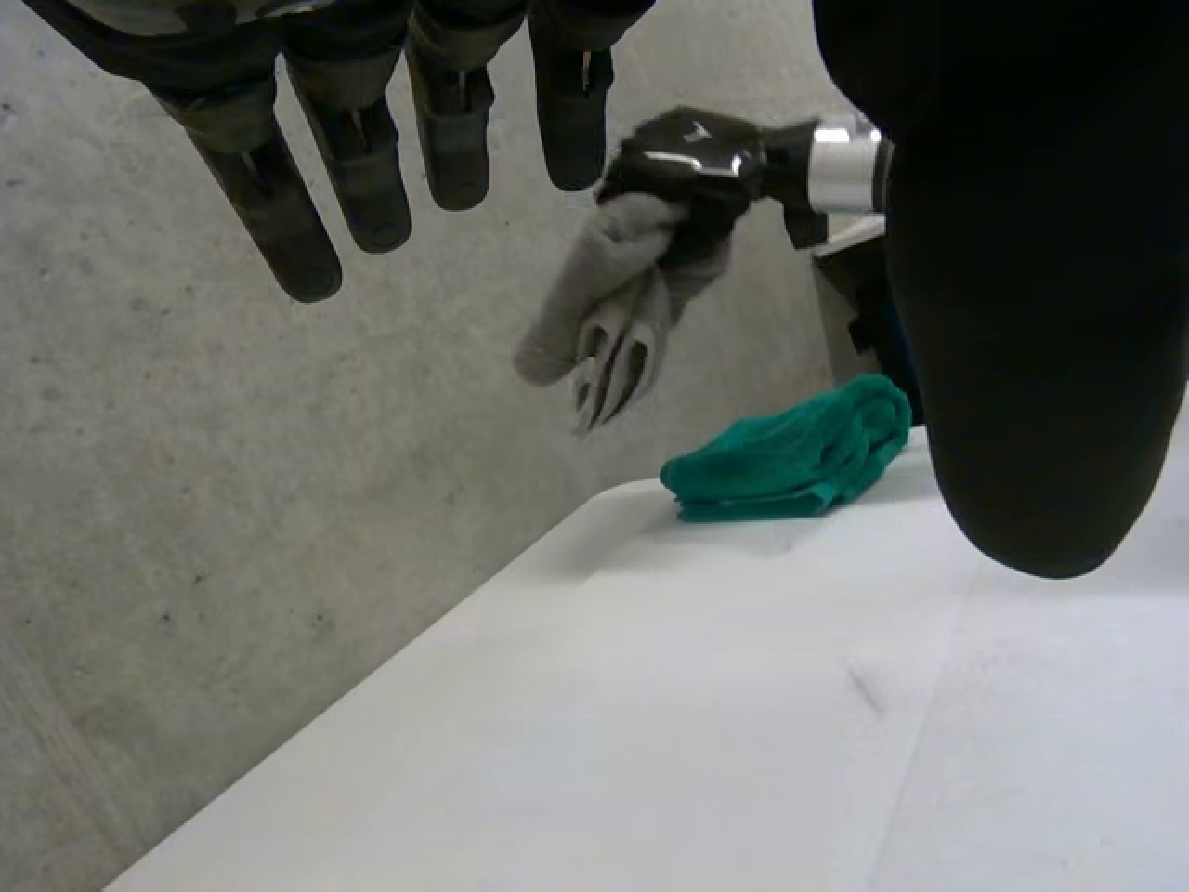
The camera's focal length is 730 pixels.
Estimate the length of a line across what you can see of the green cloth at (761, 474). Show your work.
Real size ~ 23.9 cm
Opposite edges: (679, 505), (910, 419)
Size in the image = sqrt((910 - 679)**2 + (505 - 419)**2) = 246 px
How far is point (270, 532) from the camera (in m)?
0.681
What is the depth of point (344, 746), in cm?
59.6
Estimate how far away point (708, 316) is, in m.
1.329
